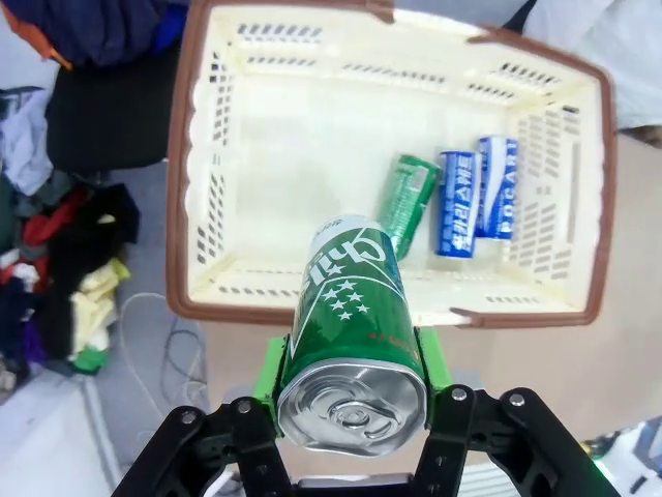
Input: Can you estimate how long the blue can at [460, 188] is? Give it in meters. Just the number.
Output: 0.127
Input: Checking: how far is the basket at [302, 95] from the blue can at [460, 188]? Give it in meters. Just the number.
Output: 0.224
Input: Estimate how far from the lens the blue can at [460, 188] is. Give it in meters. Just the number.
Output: 0.422
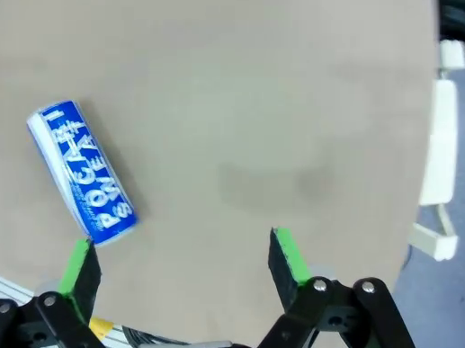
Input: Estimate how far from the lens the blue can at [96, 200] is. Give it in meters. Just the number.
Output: 0.269
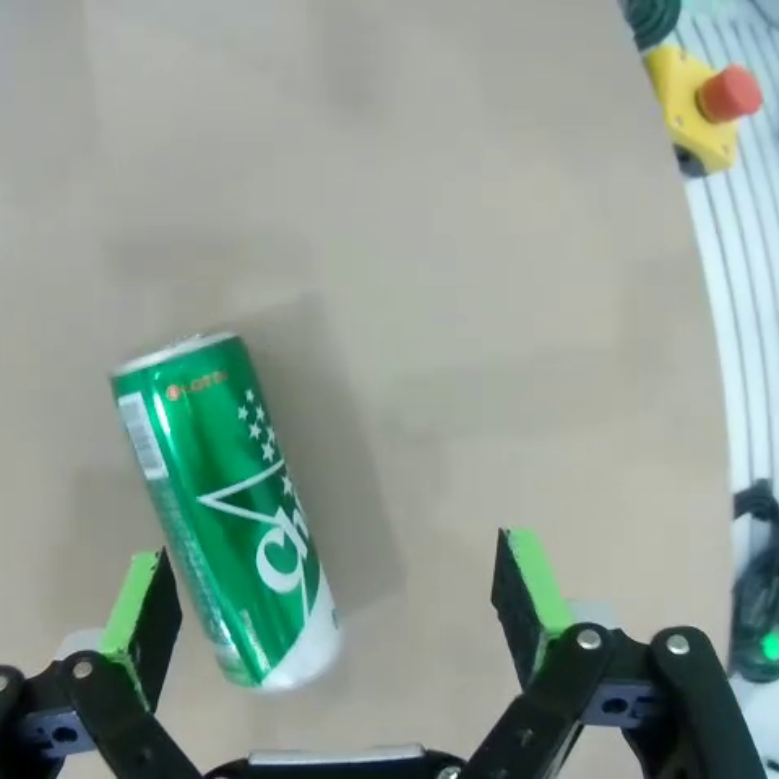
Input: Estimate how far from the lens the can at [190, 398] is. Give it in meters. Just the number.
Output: 0.184
